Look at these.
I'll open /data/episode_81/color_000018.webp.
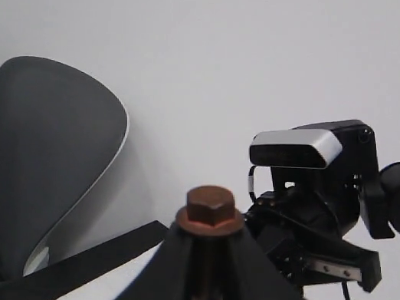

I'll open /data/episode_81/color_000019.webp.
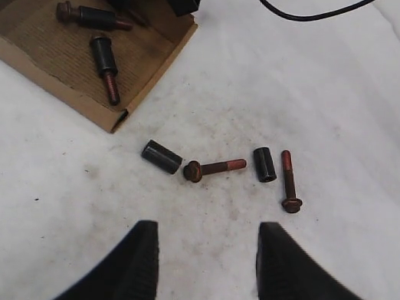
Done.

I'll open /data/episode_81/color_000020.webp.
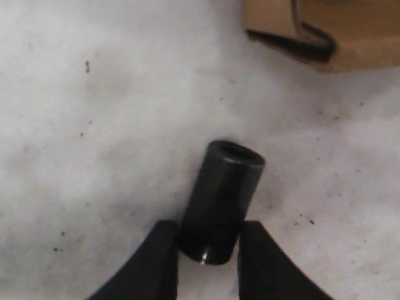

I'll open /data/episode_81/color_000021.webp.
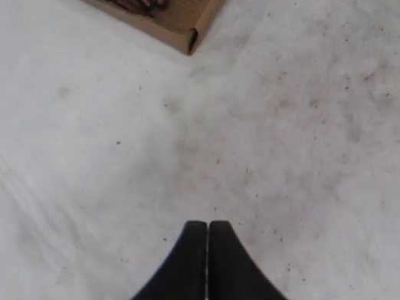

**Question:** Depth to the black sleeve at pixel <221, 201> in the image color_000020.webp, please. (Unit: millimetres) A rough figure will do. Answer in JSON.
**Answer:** {"value_mm": 107}

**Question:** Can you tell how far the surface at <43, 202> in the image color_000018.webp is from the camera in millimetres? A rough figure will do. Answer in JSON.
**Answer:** {"value_mm": 824}

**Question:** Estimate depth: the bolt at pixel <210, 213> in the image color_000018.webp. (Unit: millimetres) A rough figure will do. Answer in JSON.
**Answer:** {"value_mm": 99}

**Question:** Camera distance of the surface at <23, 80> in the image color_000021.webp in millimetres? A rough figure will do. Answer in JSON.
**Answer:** {"value_mm": 262}

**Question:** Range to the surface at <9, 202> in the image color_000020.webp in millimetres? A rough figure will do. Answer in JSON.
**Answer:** {"value_mm": 107}

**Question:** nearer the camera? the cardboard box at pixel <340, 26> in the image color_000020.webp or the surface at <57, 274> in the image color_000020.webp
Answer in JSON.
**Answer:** {"value": "cardboard box at pixel <340, 26> in the image color_000020.webp"}

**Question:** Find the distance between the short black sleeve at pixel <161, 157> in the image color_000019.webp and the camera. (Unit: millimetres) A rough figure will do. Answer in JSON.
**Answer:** {"value_mm": 330}

